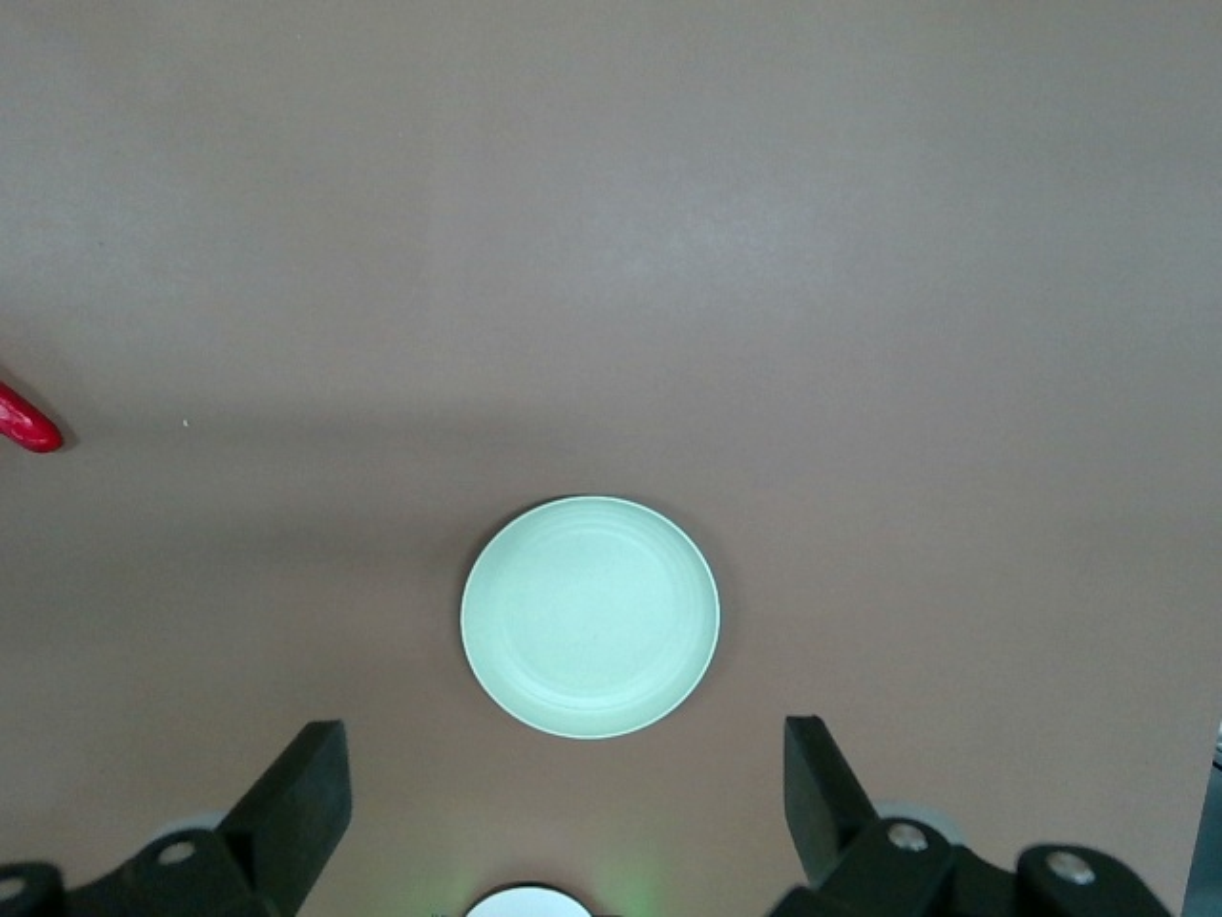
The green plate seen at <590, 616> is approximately 9in in width.
